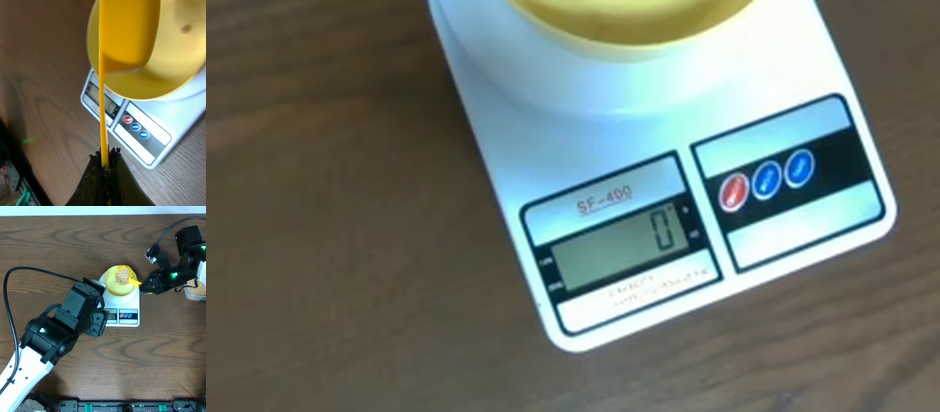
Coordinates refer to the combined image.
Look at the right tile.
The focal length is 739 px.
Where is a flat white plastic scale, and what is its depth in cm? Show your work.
Pixel: (633, 101)
Endpoints: (473, 131), (813, 6)
Apparent span = √((813 - 473)² + (131 - 6)²) = 362 px
True span ≈ 14.9 cm
Distance = focal length × true span / apparent span = 739 × 14.9 / 362 = 30.4 cm
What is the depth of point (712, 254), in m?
0.294
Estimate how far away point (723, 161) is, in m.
0.296
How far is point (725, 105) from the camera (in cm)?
29.8
